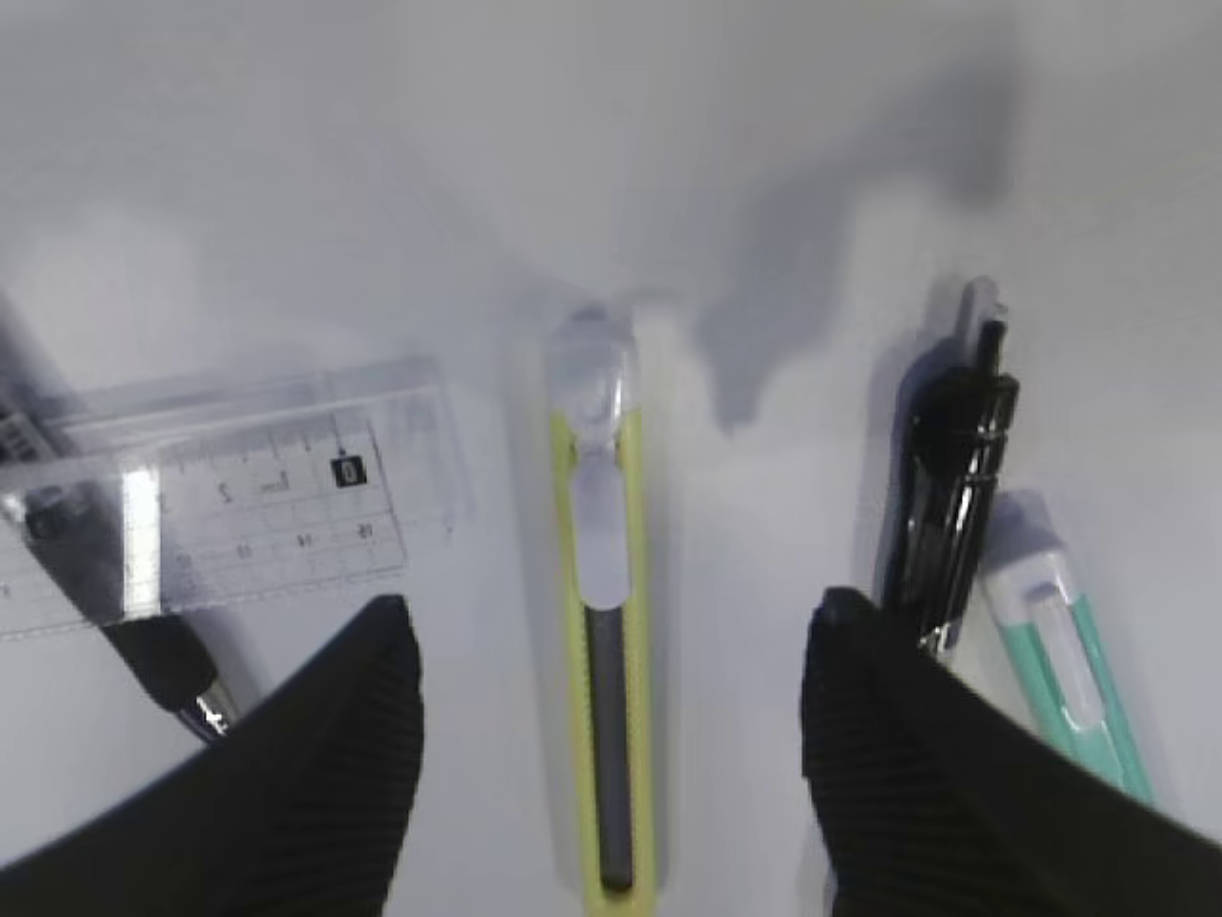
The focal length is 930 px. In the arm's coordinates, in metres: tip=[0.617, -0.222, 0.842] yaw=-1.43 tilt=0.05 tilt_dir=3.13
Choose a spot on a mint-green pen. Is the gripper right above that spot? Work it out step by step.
Mint-green pen: at (1041, 610)
Going straight down, the gripper lands at: (603, 486)
Error right in the image ≈ 0.073 m
Error up in the image ≈ -0.024 m
Image right, in the arm's axes = (cos(yaw), sin(yaw)) = (cos(-1.43), sin(-1.43)) = (0.140, -0.990)
Image up, in the arm's axes = (-sin(yaw), cos(yaw)) = (0.990, 0.140)
Move = error right · image right + error up · image up = 0.073 · (0.140, -0.990) + (-0.024) · (0.990, 0.140) = (-0.014, -0.076) m
New position = tip + move = (0.617, -0.222) + (-0.014, -0.076) = (0.603, -0.298) m
Length of the move = √((-0.014)² + (-0.076)²) = 0.077 m
Lined up (within 0.02 m)? 0.077 ≥ 0.02, so no
